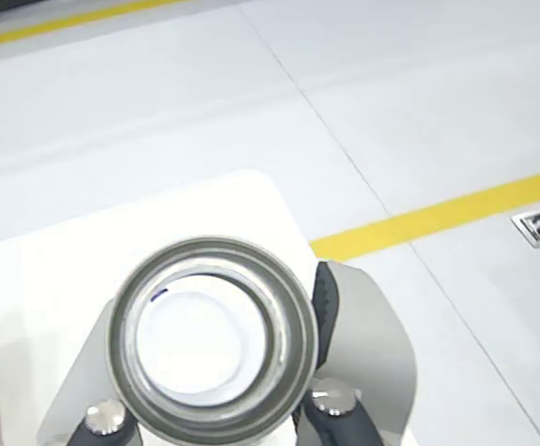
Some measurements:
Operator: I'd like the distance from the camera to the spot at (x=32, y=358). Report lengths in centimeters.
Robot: 40.7cm
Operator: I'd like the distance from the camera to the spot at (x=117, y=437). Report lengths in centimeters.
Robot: 8.1cm
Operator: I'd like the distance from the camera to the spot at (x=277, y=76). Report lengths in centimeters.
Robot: 181.4cm
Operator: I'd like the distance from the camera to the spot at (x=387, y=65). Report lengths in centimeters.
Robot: 187.4cm
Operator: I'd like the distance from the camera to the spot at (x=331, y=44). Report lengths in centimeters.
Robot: 196.3cm
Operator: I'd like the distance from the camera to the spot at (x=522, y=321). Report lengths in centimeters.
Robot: 112.6cm
